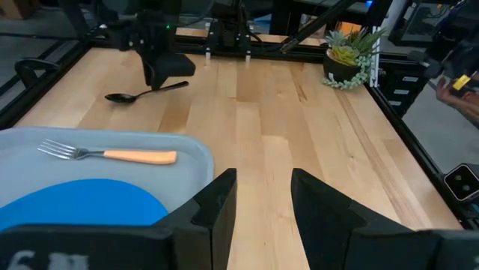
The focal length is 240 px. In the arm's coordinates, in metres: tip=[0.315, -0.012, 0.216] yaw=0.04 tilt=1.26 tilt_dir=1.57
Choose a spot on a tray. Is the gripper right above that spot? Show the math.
Tray: pixel (34, 171)
Going straight down, the gripper lands: below the picture
Error right in the picture ≈ -0.297 m
Error up in the picture ≈ 0.174 m
Picture right, in the arm's axes = (cos(yaw), sin(yaw)) = (cos(0.04), sin(0.04)) = (0.999, 0.040)
Picture up, in the arm's axes = (-sin(yaw), cos(yaw)) = (-0.040, 0.999)
Move = error right × picture right + error up × picture up = -0.297 × (0.999, 0.040) + 0.174 × (-0.040, 0.999) = (-0.304, 0.162) m
Goal = tip + move = (0.315, -0.012) + (-0.304, 0.162) = (0.011, 0.150) m
Length of the move = √((-0.304)² + 0.162²) = 0.344 m
Lined up (within 0.02 m)? 0.344 ≥ 0.02, so no
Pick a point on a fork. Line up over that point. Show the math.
Fork: pixel (63, 151)
Going straight down, the gripper lands: below the picture
Error right in the picture ≈ -0.277 m
Error up in the picture ≈ 0.216 m
Picture right, in the arm's axes = (cos(yaw), sin(yaw)) = (cos(0.04), sin(0.04)) = (0.999, 0.040)
Picture up, in the arm's axes = (-sin(yaw), cos(yaw)) = (-0.040, 0.999)
Move = error right × picture right + error up × picture up = -0.277 × (0.999, 0.040) + 0.216 × (-0.040, 0.999) = (-0.285, 0.205) m
Goal = tip + move = (0.315, -0.012) + (-0.285, 0.205) = (0.030, 0.193) m
Length of the move = √((-0.285)² + 0.205²) = 0.351 m
Lined up already (within 0.02 m)? 0.351 ≥ 0.02, so no
